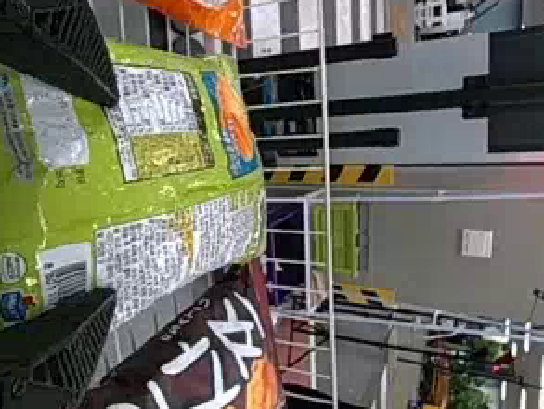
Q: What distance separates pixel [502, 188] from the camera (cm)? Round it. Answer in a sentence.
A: Pixel [502, 188] is at a depth of 175 centimeters.
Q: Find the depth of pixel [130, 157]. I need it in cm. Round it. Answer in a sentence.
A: The range from the camera to pixel [130, 157] is 18 centimeters.
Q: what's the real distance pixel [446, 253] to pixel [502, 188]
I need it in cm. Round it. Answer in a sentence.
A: The estimated distance from pixel [502, 188] to pixel [446, 253] is 38 centimeters.
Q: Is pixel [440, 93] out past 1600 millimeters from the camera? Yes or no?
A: no
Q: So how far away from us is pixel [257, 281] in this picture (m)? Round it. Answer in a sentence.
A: Looking through the camera, pixel [257, 281] is about 0.31 meters away.
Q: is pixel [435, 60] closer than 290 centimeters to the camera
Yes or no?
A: yes
